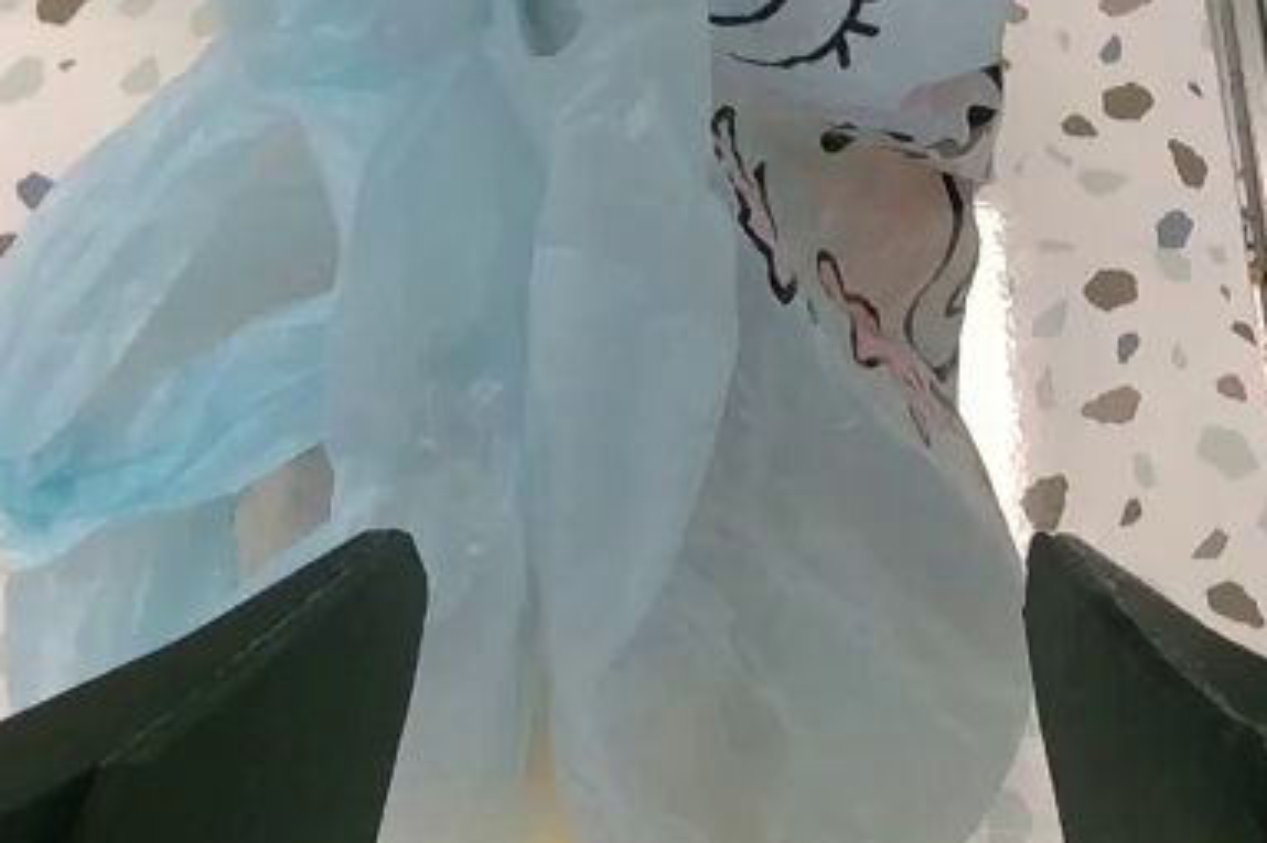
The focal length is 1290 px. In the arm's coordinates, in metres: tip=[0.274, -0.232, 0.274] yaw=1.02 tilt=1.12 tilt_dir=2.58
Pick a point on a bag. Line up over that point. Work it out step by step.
Bag: at (702, 404)
Spot straight below the gripper: (727, 661)
Error right in the image ≈ -0.002 m
Error up in the image ≈ 0.022 m
Image right, in the arm's axes = (cos(yaw), sin(yaw)) = (cos(1.02), sin(1.02)) = (0.523, 0.852)
Image up, in the arm's axes = (-sin(yaw), cos(yaw)) = (-0.852, 0.523)
Move = error right · image right + error up · image up = -0.002 · (0.523, 0.852) + 0.022 · (-0.852, 0.523) = (-0.020, 0.010) m
New position = tip + move = (0.274, -0.232) + (-0.020, 0.010) = (0.254, -0.222) m
Distance to move = √((-0.020)² + 0.010²) = 0.022 m
Lined up before the move (within 0.02 m)? 0.022 ≥ 0.02, so no
